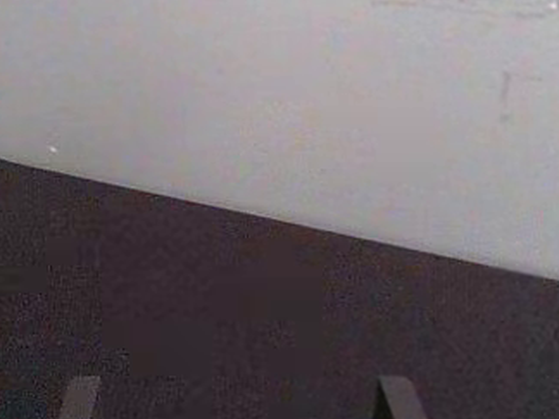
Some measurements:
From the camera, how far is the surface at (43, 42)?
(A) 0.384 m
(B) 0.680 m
A
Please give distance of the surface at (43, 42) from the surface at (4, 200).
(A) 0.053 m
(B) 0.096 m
B
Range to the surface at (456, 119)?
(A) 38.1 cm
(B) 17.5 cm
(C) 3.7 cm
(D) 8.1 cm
A
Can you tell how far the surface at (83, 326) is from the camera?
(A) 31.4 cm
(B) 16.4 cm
A
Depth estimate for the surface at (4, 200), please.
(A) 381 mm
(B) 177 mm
A
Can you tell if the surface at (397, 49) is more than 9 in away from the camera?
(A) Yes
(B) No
A
